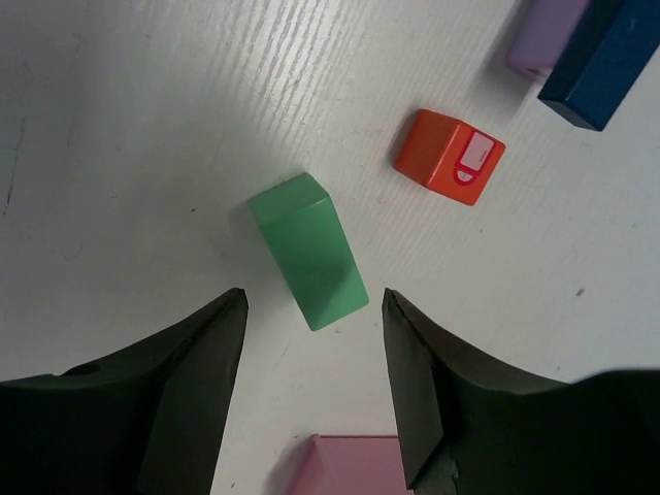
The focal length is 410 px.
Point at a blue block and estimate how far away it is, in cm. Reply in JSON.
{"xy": [615, 40], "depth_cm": 14.4}
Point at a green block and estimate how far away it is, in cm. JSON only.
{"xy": [294, 211], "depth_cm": 14.9}
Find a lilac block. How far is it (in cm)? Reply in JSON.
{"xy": [551, 23], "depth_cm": 16.3}
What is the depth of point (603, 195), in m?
0.243
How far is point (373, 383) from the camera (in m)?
0.252
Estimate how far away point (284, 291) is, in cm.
20.0
